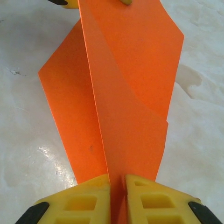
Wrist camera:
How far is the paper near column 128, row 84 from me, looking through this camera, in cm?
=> Around 12.9cm.
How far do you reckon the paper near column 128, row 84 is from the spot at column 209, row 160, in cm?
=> Around 7.5cm.
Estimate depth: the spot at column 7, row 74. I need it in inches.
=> Around 5.2in.
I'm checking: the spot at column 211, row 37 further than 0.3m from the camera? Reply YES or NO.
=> NO.
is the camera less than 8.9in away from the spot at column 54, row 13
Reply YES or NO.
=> YES.
